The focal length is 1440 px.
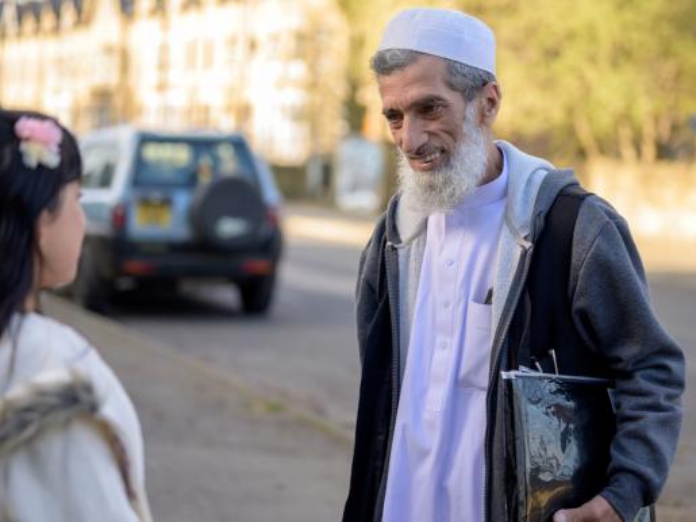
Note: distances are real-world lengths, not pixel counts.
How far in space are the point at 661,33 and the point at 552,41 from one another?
338 centimetres

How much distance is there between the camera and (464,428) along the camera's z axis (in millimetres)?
2950

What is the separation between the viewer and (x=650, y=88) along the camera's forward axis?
31.3 metres

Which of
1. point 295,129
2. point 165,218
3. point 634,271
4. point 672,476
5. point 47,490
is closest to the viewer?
point 47,490

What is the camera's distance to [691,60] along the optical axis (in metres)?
30.3

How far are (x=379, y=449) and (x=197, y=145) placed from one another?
443 inches

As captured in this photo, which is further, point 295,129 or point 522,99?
point 295,129

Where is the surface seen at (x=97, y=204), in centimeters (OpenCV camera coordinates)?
(-243, -55, 1395)

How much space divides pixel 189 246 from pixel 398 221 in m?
10.7

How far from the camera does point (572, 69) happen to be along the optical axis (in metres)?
32.5

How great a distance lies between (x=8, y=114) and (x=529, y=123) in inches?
1257

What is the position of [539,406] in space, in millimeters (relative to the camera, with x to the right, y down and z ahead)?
(368, 279, 2760)

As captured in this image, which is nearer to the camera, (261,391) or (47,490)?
(47,490)

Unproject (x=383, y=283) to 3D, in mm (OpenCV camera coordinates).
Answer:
(79, 50, 3247)

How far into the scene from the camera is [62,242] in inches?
83.3

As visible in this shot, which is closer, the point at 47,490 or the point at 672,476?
the point at 47,490

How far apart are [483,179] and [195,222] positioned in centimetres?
1071

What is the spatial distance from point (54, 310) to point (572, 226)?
1022 centimetres

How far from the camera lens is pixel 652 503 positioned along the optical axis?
2.89m

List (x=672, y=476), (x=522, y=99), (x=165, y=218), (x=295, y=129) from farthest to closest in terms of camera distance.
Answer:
(x=295, y=129) > (x=522, y=99) > (x=165, y=218) > (x=672, y=476)

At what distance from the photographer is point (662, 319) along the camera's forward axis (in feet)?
53.7

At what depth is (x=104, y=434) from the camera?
2012 millimetres

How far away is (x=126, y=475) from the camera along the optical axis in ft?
6.69
